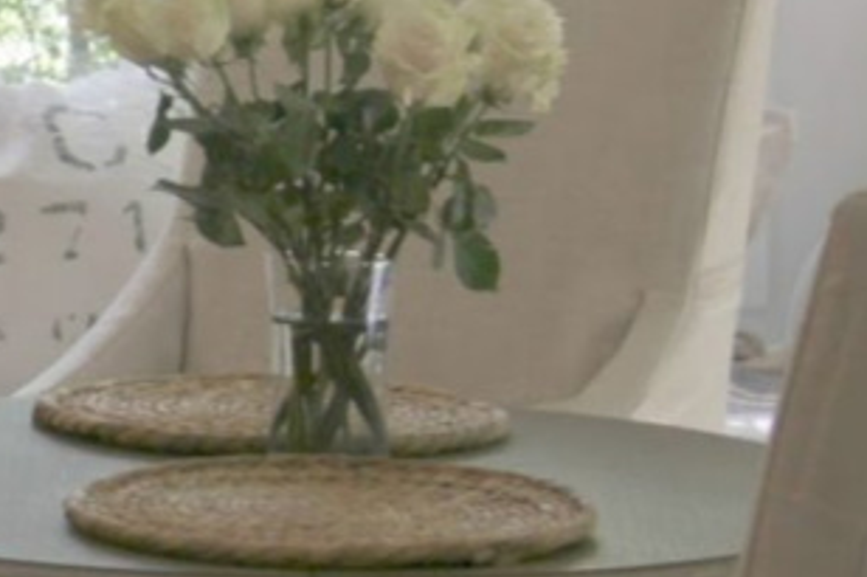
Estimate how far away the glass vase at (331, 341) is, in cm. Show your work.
Endpoints: (329, 255), (329, 454)
Physical size ≈ 15.2 cm
Size in pixels = 454 - 255 = 199 px
Focal length ≈ 6130 px
Distance from the camera = focal length × physical size / size in pixels = 6130 × 15.2 / 199 = 468.2 cm
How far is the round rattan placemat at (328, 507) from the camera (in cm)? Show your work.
Endpoints: (64, 513), (592, 513)
Physical size ≈ 37.0 cm
Size in pixels = 592 - 64 = 528 px
Distance from the camera = focal length × physical size / size in pixels = 6130 × 37.0 / 528 = 429.6 cm
